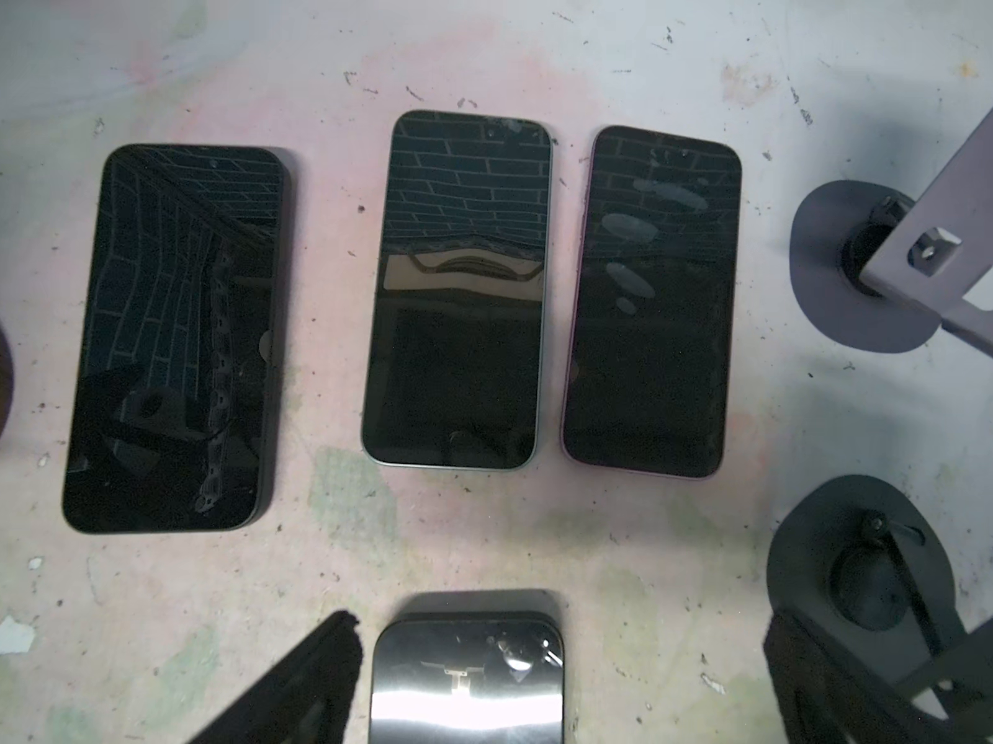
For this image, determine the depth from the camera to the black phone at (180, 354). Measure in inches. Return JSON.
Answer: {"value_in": 6.6}
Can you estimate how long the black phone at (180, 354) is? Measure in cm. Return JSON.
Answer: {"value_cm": 14.8}
